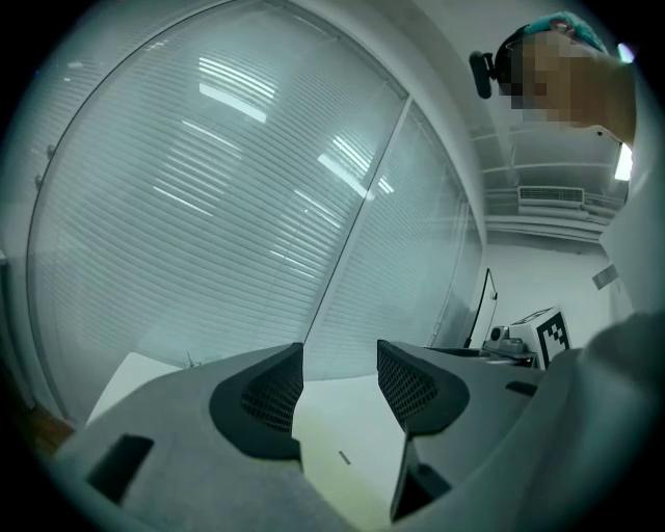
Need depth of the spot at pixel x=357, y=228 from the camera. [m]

about 0.53m

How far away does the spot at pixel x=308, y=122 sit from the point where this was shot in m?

about 0.40m

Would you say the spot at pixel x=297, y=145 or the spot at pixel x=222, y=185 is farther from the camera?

the spot at pixel x=297, y=145

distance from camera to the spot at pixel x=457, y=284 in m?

about 1.23m

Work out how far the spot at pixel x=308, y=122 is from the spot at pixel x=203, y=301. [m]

about 0.62m

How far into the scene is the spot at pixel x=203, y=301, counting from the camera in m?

about 0.34m

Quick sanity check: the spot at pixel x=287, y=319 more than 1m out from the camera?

no

